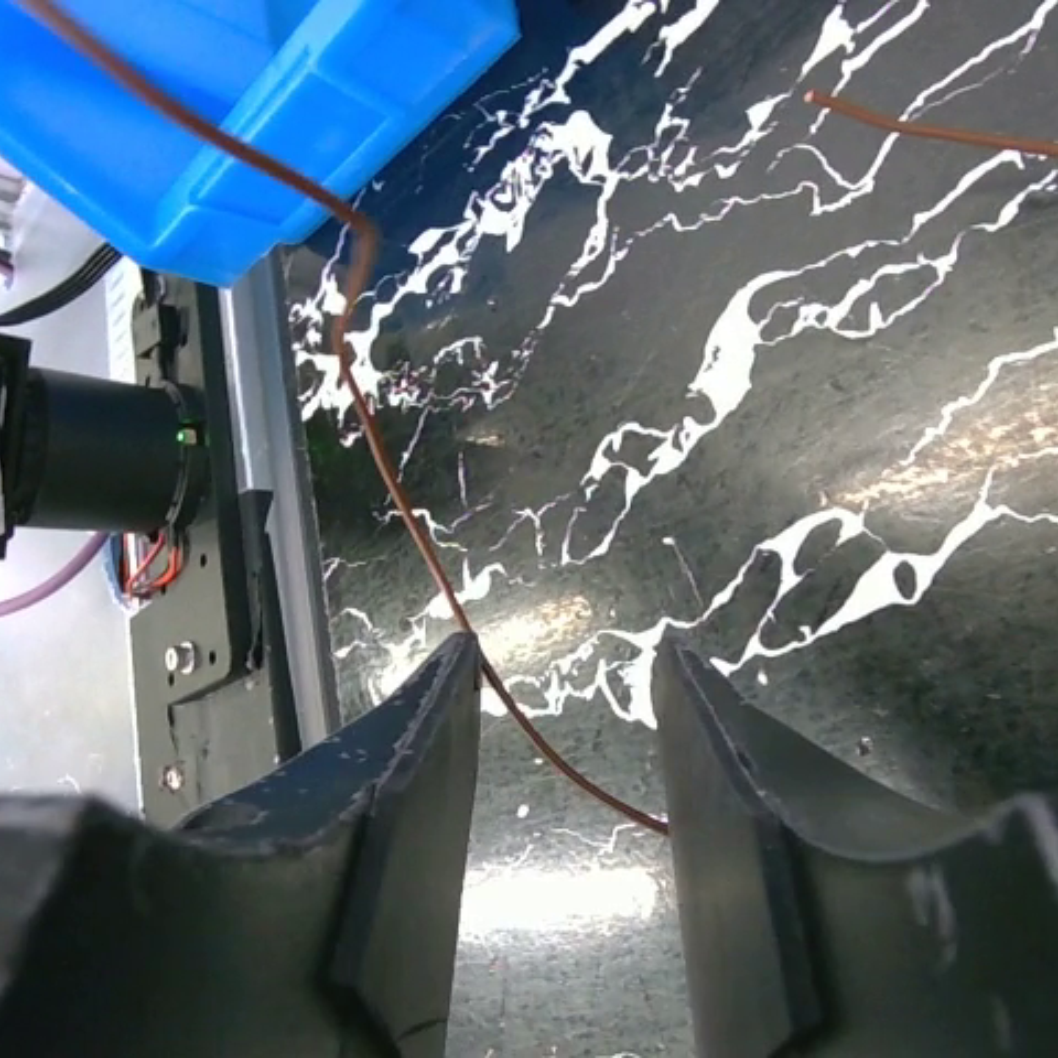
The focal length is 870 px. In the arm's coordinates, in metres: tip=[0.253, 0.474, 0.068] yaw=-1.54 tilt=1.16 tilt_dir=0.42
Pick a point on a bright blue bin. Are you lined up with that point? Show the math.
Bright blue bin: at (327, 82)
Going straight down, the gripper lands at: (734, 652)
Error right in the picture ≈ -0.087 m
Error up in the picture ≈ 0.152 m
Picture right, in the arm's axes = (cos(yaw), sin(yaw)) = (cos(-1.54), sin(-1.54)) = (0.031, -1.000)
Picture up, in the arm's axes = (-sin(yaw), cos(yaw)) = (1.000, 0.031)
Move = error right × picture right + error up × picture up = -0.087 × (0.031, -1.000) + 0.152 × (1.000, 0.031) = (0.149, 0.092) m
Target = tip + move = (0.253, 0.474) + (0.149, 0.092) = (0.402, 0.566) m
Length of the move = √(0.149² + 0.092²) = 0.175 m
Lined up (within 0.02 m)? 0.175 ≥ 0.02, so no
